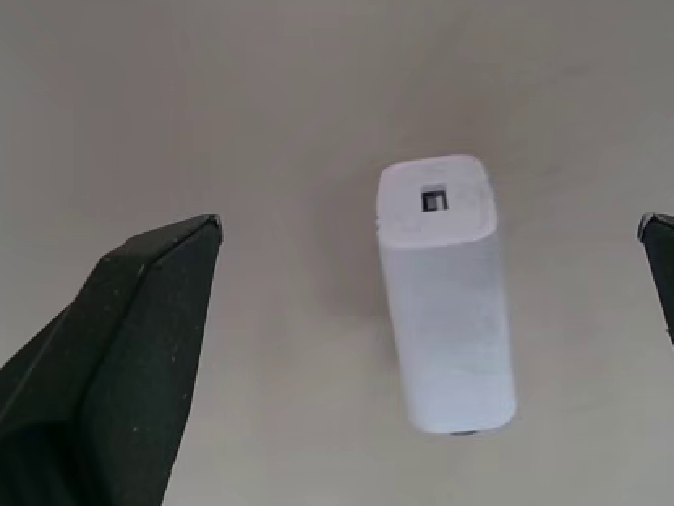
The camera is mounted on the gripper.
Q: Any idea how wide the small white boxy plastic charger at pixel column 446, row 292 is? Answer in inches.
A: 0.8 inches
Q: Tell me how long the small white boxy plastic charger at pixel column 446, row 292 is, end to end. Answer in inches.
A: 2.0 inches
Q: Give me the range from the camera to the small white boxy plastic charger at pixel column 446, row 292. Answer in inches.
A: 4.2 inches
